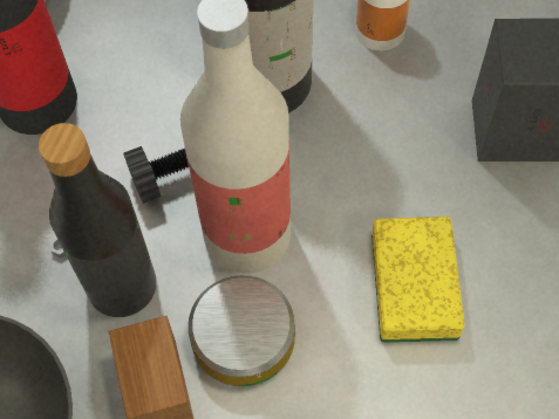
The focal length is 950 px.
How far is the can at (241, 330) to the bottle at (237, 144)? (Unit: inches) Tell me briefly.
Around 7.1 inches, point to point.
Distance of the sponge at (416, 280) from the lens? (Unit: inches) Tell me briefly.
I'd estimate 30.4 inches.
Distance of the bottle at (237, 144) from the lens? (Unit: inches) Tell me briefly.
Close to 25.0 inches.
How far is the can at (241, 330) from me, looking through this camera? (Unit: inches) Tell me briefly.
Roughly 29.5 inches.
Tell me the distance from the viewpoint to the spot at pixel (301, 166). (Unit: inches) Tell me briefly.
It's roughly 33.7 inches from the lens.
